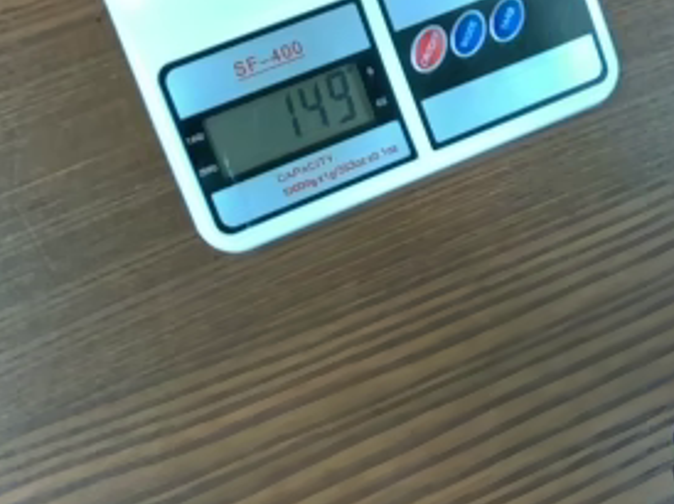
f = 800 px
The width across the display near column 313, row 111 works out to 20 mm.
The maximum extent of the display near column 313, row 111 is roughly 50 mm.
The depth of the display near column 313, row 111 is 252 mm.
